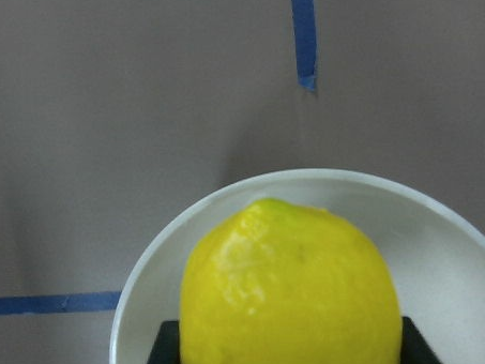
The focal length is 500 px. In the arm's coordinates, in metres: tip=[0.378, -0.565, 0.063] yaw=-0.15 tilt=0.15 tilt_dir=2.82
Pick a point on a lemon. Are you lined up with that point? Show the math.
Lemon: at (291, 324)
Where the gripper would land: (284, 344)
Error right in the picture: about 0.006 m
Error up in the picture: about 0.022 m
Picture right, in the arm's axes = (cos(yaw), sin(yaw)) = (cos(-0.15), sin(-0.15)) = (0.989, -0.149)
Picture up, in the arm's axes = (-sin(yaw), cos(yaw)) = (0.149, 0.989)
Move = error right * picture right + error up * picture up = 0.006 * (0.989, -0.149) + 0.022 * (0.149, 0.989) = (0.009, 0.021) m
Goal = tip + move = (0.378, -0.565) + (0.009, 0.021) = (0.387, -0.544) m
Length of the move = sqrt(0.009^2 + 0.021^2) = 0.023 m
Lined up (within 0.02 m)? 0.023 >= 0.02, so no
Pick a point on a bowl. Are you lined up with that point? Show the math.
Bowl: at (465, 298)
Where the gripper would land: (284, 344)
Error right in the picture: about 0.074 m
Error up in the picture: about -0.008 m (as if seen from straight overhead; perspective puts the point's pixel above the landing spot)
Picture right, in the arm's axes = (cos(yaw), sin(yaw)) = (cos(-0.15), sin(-0.15)) = (0.989, -0.149)
Picture up, in the arm's axes = (-sin(yaw), cos(yaw)) = (0.149, 0.989)
Move = error right * picture right + error up * picture up = 0.074 * (0.989, -0.149) + (-0.008) * (0.149, 0.989) = (0.072, -0.019) m
Goal = tip + move = (0.378, -0.565) + (0.072, -0.019) = (0.450, -0.584) m
Length of the move = sqrt(0.072^2 + (-0.019)^2) = 0.074 m
Lined up (within 0.02 m)? 0.074 >= 0.02, so no
